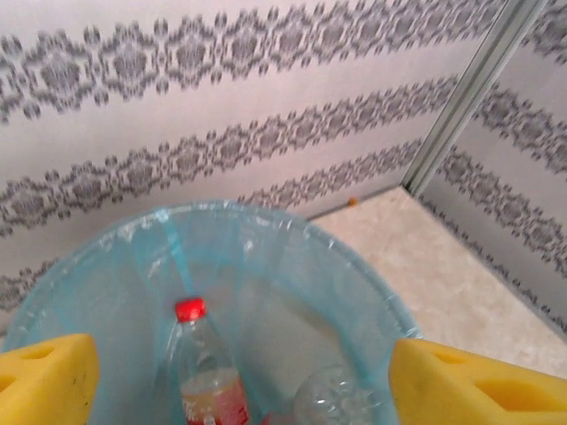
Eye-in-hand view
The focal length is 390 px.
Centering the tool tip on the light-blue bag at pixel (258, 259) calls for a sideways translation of 1.2 centimeters to the right.
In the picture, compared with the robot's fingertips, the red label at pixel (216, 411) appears lower.
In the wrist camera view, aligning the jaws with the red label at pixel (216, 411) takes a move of 2.5 centimeters to the left and 25.2 centimeters down.
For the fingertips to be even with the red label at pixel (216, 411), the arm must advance 17.5 centimeters.
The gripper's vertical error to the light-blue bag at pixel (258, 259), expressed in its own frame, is 11.4 centimeters down.
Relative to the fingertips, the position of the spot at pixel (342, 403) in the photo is lower.
